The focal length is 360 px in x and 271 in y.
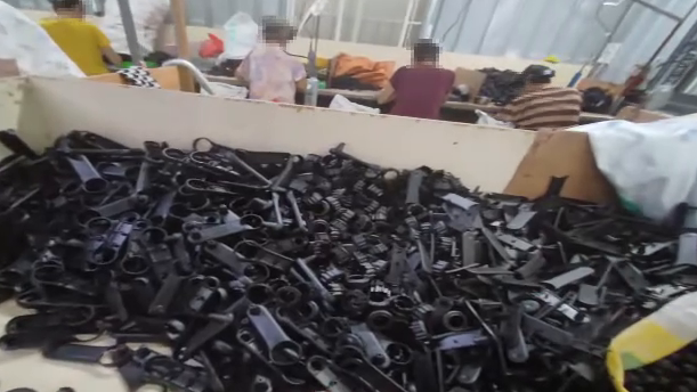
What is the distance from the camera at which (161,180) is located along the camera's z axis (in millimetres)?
503

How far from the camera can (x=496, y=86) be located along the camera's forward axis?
10.083ft

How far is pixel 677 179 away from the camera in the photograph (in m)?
0.548

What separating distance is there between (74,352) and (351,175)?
18.25 inches

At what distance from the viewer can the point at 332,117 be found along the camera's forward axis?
0.556 m

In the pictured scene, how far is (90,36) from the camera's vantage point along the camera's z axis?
226.0 centimetres

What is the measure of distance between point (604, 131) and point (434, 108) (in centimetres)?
184.0

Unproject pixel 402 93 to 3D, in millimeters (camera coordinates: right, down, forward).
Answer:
(313, -794, 2384)

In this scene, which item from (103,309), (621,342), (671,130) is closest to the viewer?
(621,342)

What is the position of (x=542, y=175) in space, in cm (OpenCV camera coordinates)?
(30.8, -3.7, 61.5)

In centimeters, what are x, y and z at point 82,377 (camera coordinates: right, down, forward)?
(-28.2, 25.2, 32.4)

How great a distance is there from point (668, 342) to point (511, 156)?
36.9 centimetres

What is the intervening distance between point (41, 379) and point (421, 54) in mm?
2560

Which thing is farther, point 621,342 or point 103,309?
point 103,309

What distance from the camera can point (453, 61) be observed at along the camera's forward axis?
3186 mm

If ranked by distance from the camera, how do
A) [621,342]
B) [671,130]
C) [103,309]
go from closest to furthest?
[621,342]
[103,309]
[671,130]

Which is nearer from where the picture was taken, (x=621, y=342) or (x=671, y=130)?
(x=621, y=342)

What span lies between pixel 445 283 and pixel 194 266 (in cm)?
31.6

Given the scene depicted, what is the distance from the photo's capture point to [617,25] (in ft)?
9.326

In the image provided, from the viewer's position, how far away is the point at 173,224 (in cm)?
48.5

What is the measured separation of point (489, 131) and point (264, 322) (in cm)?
47.1

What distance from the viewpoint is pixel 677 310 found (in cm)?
34.0
